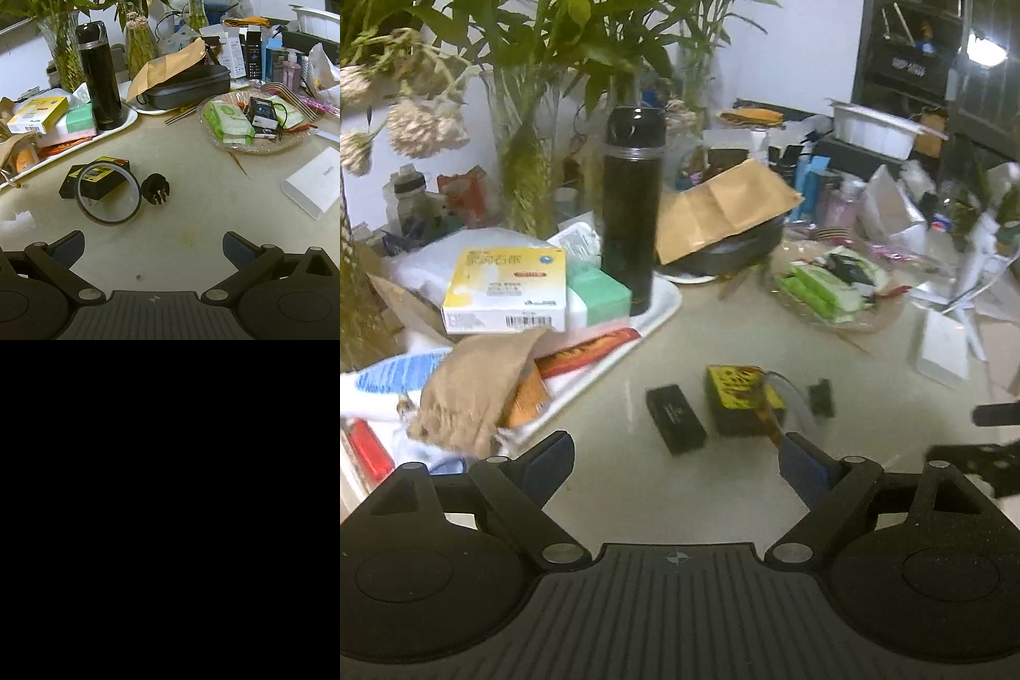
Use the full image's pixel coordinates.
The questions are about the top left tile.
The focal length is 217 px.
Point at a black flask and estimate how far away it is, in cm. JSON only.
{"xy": [100, 75], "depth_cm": 38.5}
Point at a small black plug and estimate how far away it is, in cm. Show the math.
Position in the image: (155, 188)
Endpoints: (145, 179), (166, 200)
Apparent size = √((166 − 145)² + (200 − 179)²) = 30 px
Real size ≈ 3.9 cm
Distance = focal length × real size / apparent size = 217 × 3.9 / 30 = 28.2 cm
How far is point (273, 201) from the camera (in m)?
0.263
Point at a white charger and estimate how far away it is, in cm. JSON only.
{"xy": [320, 179], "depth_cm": 24.6}
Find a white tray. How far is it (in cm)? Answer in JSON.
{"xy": [127, 118], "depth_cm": 48.0}
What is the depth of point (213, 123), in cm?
36.7
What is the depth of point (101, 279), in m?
0.221
